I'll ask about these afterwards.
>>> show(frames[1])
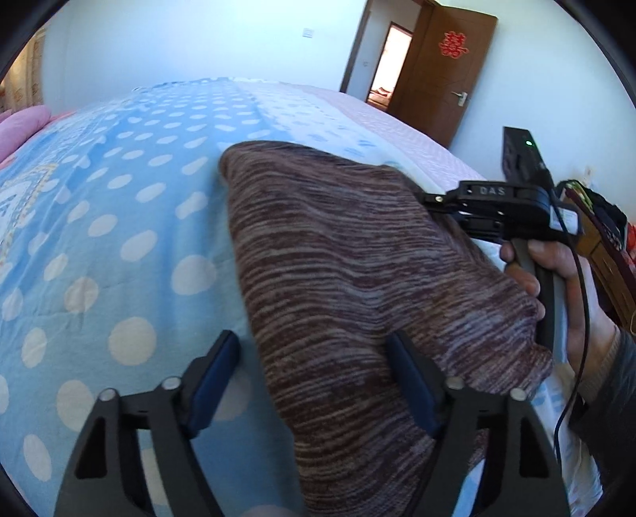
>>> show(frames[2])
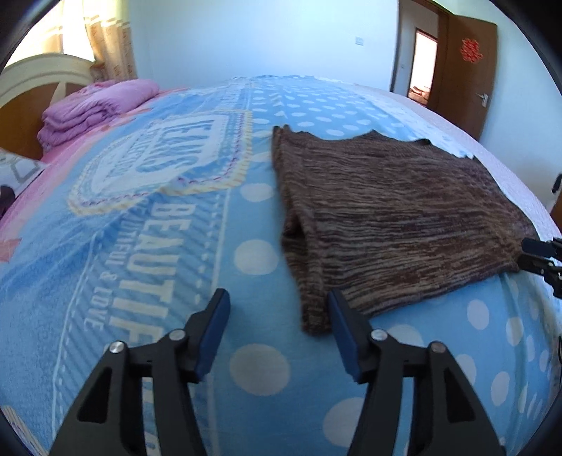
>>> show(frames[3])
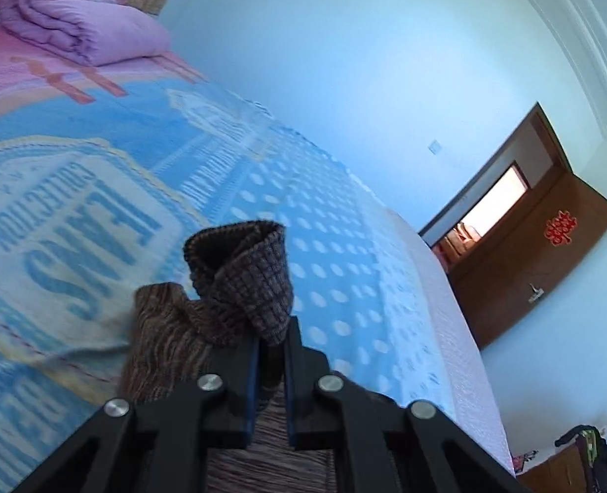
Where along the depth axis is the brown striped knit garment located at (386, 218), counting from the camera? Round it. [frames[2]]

About 15 cm.

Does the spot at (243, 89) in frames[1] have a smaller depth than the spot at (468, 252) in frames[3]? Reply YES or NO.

YES.

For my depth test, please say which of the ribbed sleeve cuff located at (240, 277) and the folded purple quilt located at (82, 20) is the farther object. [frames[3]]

The folded purple quilt.

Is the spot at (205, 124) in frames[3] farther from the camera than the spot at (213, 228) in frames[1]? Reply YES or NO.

YES.

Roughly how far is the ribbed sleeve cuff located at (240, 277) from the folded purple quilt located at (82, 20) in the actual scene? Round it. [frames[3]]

About 74 cm.

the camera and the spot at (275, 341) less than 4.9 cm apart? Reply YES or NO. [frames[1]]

NO.

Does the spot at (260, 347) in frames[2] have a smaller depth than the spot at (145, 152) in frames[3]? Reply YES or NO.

YES.

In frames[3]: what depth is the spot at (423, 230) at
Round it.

About 231 cm.

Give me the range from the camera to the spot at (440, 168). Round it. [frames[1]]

About 38 cm.

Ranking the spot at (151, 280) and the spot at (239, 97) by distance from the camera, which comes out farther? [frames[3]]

The spot at (239, 97).

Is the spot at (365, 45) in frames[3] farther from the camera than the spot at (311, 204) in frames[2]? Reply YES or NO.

YES.

